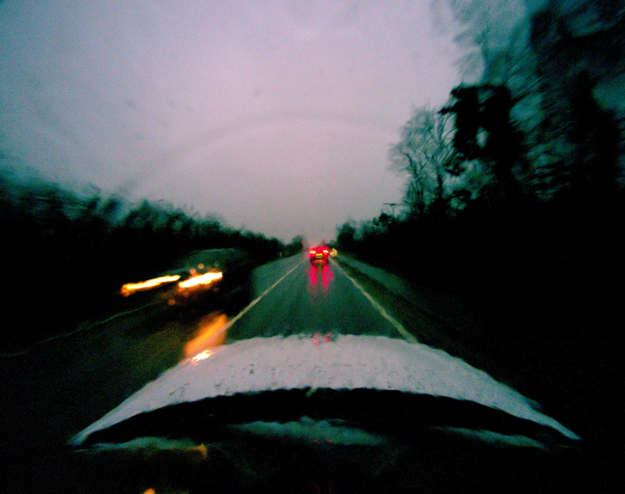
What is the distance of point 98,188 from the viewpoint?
20.1 meters

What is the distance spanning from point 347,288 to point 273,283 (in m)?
3.01

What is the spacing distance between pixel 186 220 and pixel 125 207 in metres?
7.36

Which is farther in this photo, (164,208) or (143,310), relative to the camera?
(164,208)

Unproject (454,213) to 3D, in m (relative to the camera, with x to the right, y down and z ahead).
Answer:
(18.65, -4.24, 31.72)

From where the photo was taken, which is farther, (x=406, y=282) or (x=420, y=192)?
(x=420, y=192)

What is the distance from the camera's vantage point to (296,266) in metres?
18.6

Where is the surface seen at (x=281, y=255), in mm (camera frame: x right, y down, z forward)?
(-5666, 1505, 37344)

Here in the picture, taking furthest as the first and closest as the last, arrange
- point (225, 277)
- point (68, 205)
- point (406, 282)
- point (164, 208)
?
point (164, 208) > point (68, 205) > point (406, 282) > point (225, 277)

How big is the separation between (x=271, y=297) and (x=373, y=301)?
120 inches

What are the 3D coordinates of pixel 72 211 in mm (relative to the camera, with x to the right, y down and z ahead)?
(-20355, -2826, 19462)

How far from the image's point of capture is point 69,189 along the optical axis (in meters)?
19.2

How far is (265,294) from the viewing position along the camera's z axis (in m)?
7.65

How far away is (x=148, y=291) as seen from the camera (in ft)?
43.3

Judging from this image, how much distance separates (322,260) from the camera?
21.6 meters

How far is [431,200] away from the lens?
1229 inches

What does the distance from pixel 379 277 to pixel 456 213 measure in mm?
25613

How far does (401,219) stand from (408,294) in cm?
3926

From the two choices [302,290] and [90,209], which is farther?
[90,209]

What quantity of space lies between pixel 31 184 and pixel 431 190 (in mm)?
39095

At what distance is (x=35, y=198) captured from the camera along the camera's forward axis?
722 inches

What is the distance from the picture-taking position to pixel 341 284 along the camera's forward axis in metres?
9.21

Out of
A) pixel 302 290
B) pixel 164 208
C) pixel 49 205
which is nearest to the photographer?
pixel 302 290
